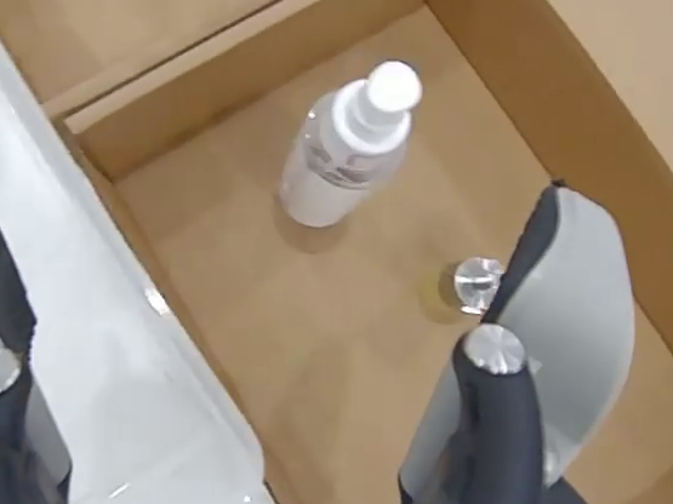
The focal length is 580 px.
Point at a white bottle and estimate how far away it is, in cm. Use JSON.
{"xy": [353, 135], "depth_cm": 18.7}
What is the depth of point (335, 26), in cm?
28.5
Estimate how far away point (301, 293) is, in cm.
29.0
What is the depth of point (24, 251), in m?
0.290
